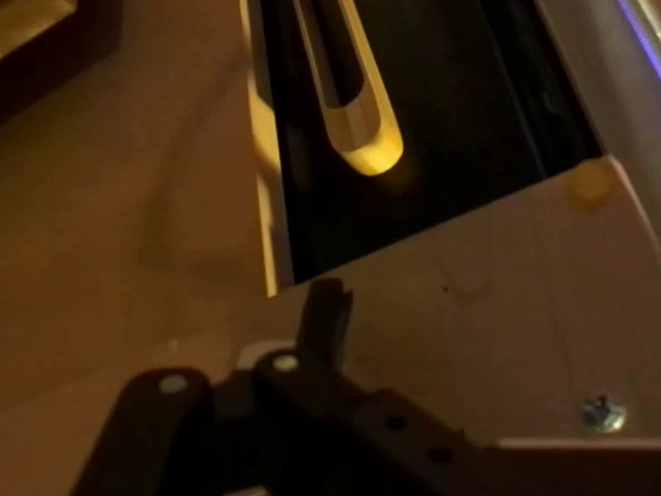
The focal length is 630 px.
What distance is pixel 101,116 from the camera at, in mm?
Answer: About 371 millimetres.
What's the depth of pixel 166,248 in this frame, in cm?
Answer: About 30.0 centimetres.
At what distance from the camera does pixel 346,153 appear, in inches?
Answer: About 10.2 inches.
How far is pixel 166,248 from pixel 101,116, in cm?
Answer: About 11.4 centimetres.
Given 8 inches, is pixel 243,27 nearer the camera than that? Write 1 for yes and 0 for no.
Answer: 0
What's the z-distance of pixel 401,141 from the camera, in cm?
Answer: About 26.7 centimetres.
